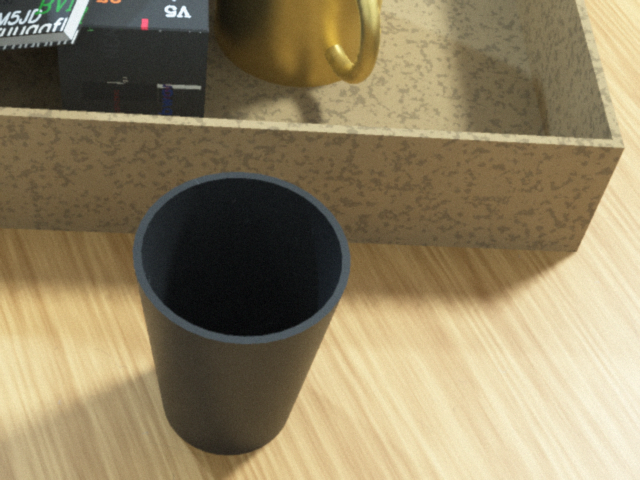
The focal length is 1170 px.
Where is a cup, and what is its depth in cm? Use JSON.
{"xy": [242, 286], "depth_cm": 48.9}
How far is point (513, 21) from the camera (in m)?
0.68
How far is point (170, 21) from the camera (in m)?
0.53
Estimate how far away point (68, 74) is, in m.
0.54
